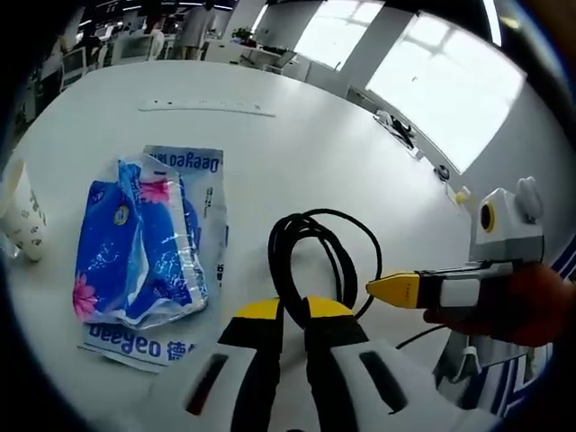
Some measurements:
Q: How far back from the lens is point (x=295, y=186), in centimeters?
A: 25.3 cm
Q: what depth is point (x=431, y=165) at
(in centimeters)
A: 123.2 cm
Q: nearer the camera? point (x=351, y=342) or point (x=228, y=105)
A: Point (x=351, y=342)
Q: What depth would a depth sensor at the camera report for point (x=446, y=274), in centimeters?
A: 10.1 cm
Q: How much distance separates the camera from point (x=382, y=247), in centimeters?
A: 25.4 cm
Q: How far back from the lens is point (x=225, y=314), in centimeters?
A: 12.4 cm
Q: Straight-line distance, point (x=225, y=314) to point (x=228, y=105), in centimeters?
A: 37.8 cm
